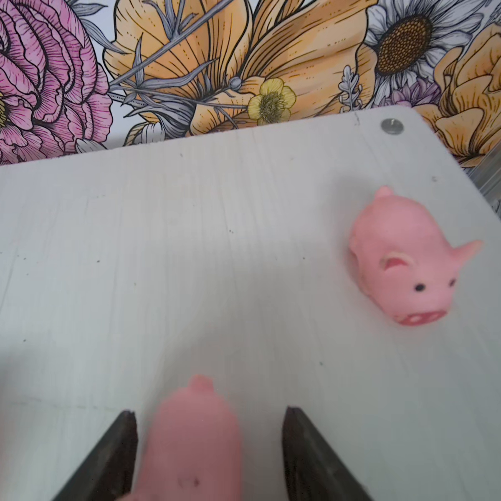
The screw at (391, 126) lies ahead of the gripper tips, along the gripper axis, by twelve centimetres.
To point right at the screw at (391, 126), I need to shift eleven centimetres right and eight centimetres up.
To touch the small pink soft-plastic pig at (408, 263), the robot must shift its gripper seven centimetres right, four centimetres up and two centimetres forward.
